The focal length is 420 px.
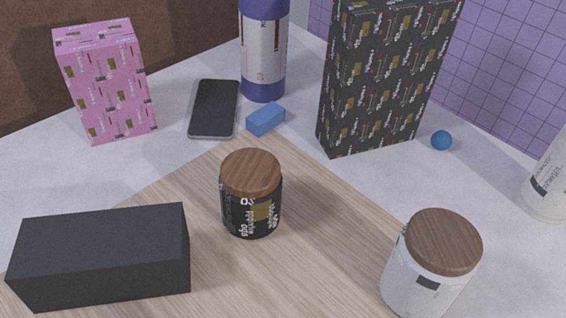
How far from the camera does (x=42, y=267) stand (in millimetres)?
402

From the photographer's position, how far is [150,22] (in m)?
0.79

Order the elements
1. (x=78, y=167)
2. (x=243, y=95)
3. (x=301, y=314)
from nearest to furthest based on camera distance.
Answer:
(x=301, y=314)
(x=78, y=167)
(x=243, y=95)

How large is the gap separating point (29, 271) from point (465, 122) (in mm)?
641

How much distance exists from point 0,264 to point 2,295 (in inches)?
1.67

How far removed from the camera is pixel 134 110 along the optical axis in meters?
0.61

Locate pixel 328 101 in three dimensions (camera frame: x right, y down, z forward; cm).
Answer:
(6.2, -8.0, 58.1)

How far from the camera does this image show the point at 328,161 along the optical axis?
622 mm

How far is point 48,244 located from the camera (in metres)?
0.42

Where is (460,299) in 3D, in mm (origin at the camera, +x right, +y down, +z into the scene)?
(203, 161, 482)

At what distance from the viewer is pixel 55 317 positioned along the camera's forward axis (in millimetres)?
446

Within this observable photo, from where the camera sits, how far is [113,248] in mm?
420

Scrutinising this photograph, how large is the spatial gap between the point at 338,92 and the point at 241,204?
0.644 feet

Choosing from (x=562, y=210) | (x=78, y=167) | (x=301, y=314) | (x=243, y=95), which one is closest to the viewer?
(x=301, y=314)

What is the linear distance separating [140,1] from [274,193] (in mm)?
488

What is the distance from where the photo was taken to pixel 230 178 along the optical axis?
1.519 ft

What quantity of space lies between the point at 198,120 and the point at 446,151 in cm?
38.7

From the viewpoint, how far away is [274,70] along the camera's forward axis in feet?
2.19

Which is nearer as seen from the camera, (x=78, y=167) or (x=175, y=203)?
(x=175, y=203)

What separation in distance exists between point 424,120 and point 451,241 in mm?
343

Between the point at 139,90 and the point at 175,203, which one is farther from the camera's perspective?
the point at 139,90

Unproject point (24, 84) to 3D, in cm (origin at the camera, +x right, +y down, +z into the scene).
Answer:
(-42.4, -12.2, 69.0)
